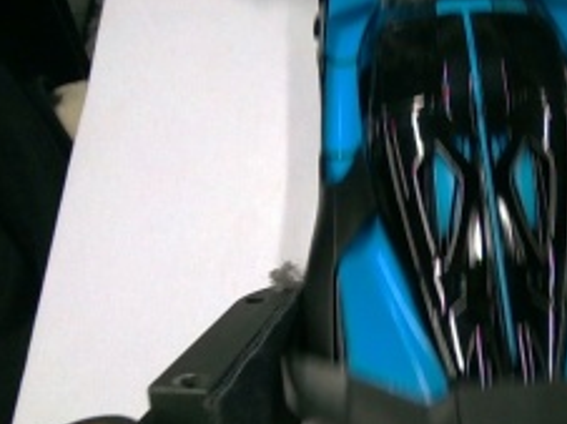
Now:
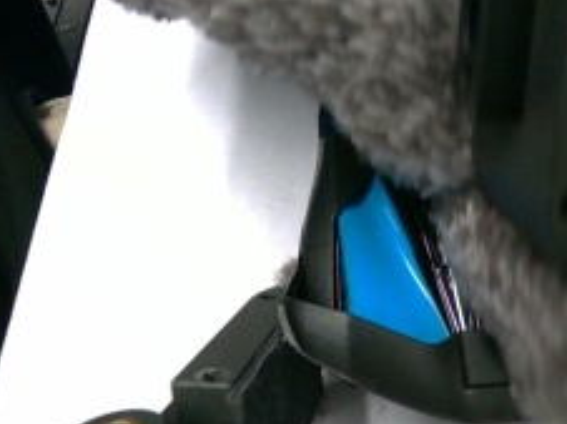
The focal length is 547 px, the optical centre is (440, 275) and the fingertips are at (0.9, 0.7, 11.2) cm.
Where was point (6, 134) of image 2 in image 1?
[22, 122]
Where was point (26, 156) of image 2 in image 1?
[44, 143]
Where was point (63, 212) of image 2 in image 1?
[83, 206]
